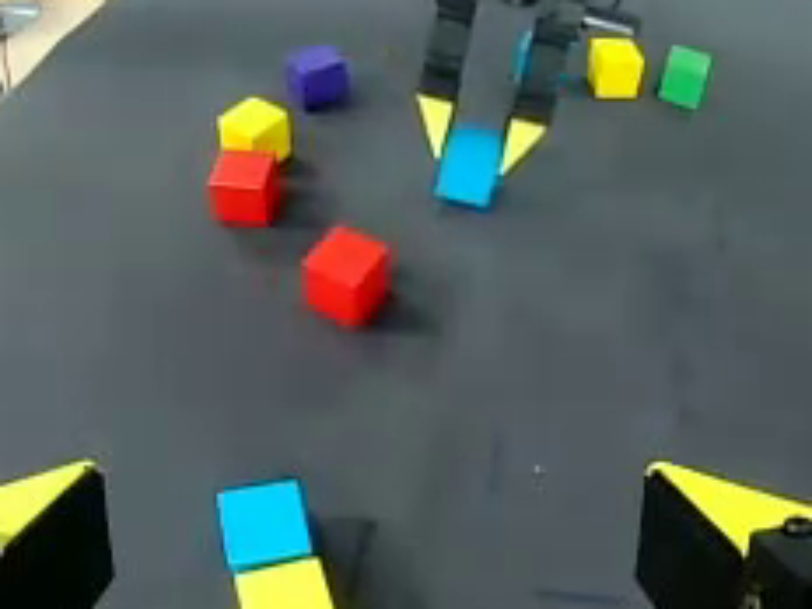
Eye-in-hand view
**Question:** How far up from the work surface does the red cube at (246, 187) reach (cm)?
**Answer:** 2.9 centimeters

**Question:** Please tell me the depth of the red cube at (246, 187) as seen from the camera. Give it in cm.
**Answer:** 37.8 centimeters

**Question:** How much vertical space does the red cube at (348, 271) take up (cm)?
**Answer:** 3.0 centimeters

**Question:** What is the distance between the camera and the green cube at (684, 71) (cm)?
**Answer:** 48.3 centimeters

